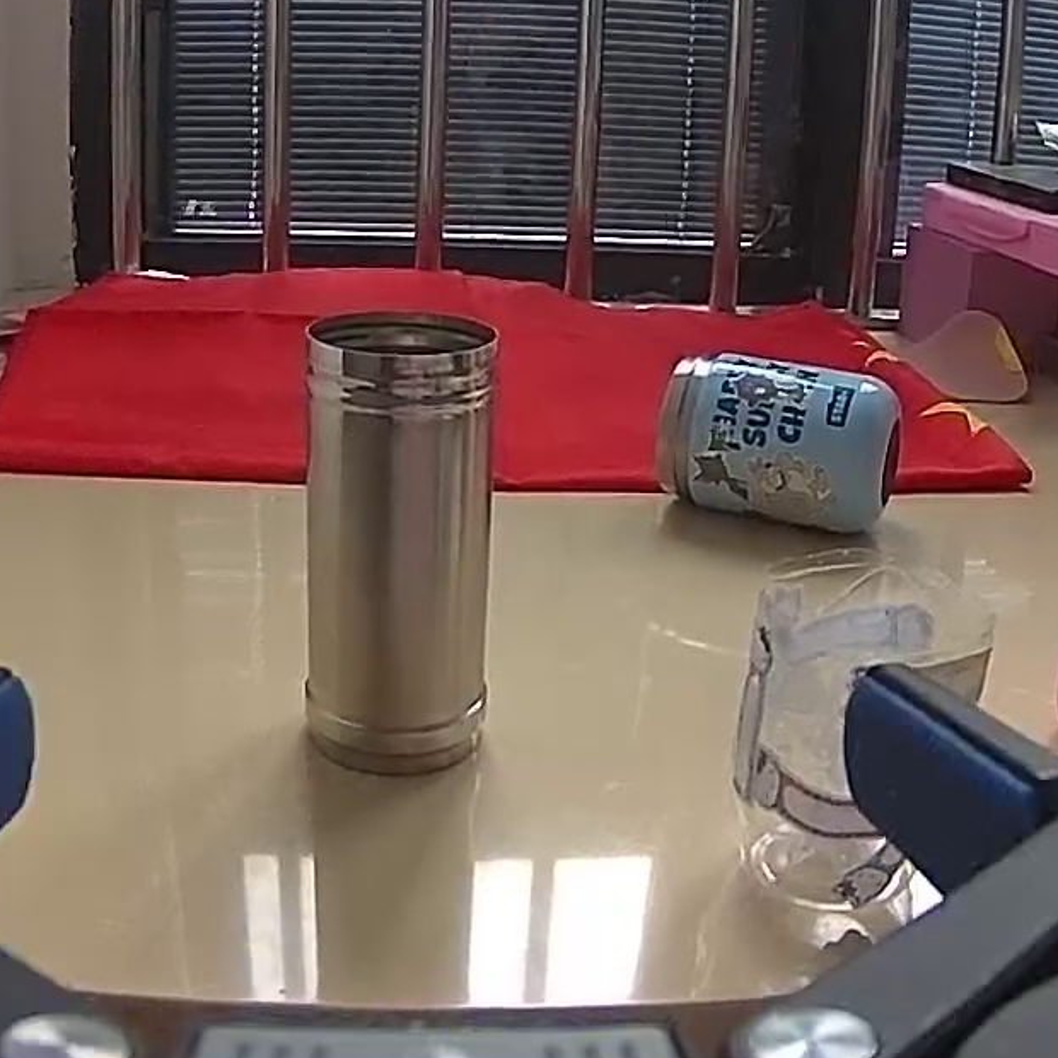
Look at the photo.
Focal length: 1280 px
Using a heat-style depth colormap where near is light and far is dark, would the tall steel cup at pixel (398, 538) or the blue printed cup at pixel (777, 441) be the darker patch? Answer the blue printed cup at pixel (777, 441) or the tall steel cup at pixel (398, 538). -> The blue printed cup
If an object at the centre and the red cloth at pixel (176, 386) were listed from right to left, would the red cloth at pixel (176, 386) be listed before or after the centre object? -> After
